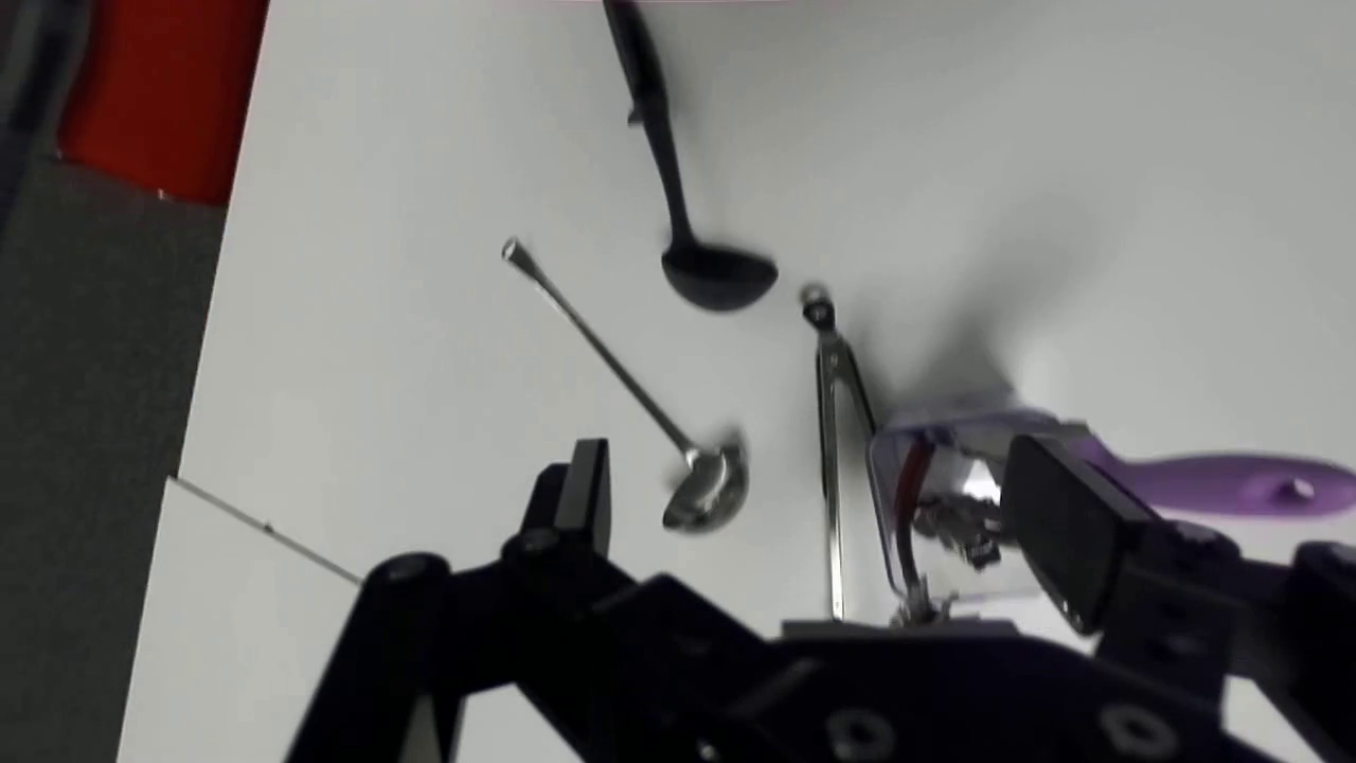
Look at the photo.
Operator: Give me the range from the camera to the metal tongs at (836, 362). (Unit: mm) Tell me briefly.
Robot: About 571 mm from the camera.
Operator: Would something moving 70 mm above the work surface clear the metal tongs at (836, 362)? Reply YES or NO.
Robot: YES
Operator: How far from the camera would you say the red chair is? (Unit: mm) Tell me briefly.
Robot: Somewhere near 1287 mm.
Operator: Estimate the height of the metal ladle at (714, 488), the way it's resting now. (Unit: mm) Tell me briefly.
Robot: It's 71 mm tall.
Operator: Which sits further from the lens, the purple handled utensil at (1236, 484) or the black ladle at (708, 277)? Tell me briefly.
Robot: The farther one is the black ladle.
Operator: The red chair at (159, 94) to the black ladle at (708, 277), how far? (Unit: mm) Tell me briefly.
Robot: Around 1258 mm.
